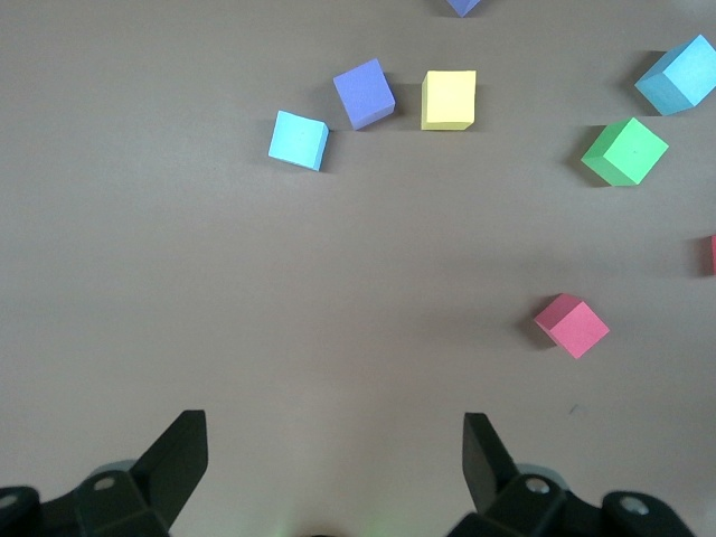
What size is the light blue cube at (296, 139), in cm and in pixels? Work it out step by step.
Real size ≈ 6.7 cm
Edge pixels: (273, 133), (324, 147)
Apparent size = √((324 − 273)² + (147 − 133)²) = 53 px
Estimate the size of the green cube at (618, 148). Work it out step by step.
Real size ≈ 7.9 cm
Edge pixels: (601, 134), (648, 172)
Apparent size = √((648 − 601)² + (172 − 134)²) = 60 px
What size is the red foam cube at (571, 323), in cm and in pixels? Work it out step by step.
Real size ≈ 7.9 cm
Edge pixels: (551, 303), (593, 345)
Apparent size = √((593 − 551)² + (345 − 303)²) = 59 px
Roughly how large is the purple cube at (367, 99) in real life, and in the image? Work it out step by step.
Real size ≈ 6.8 cm
Edge pixels: (354, 68), (376, 119)
Apparent size = √((376 − 354)² + (119 − 68)²) = 56 px
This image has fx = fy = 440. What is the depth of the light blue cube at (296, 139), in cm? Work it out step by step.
Depth = focal length × real size / apparent size = 440 × 6.7 / 53 = 55.6 cm
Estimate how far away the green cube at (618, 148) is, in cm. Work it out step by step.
Depth = focal length × real size / apparent size = 440 × 7.9 / 60 = 57.9 cm
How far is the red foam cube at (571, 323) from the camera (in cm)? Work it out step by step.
Depth = focal length × real size / apparent size = 440 × 7.9 / 59 = 58.9 cm
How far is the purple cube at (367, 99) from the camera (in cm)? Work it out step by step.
Depth = focal length × real size / apparent size = 440 × 6.8 / 56 = 53.4 cm
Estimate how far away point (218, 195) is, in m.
0.627
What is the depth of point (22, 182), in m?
0.628
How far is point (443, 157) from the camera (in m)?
0.616
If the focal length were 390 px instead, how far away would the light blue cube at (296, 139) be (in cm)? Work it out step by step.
Depth = focal length × real size / apparent size = 390 × 6.7 / 53 = 49.3 cm
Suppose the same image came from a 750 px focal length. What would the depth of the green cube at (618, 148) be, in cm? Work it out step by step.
Depth = focal length × real size / apparent size = 750 × 7.9 / 60 = 98.8 cm
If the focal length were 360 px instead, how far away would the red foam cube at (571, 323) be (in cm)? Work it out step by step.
Depth = focal length × real size / apparent size = 360 × 7.9 / 59 = 48.2 cm
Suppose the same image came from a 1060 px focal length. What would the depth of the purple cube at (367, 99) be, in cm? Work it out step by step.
Depth = focal length × real size / apparent size = 1060 × 6.8 / 56 = 128.7 cm
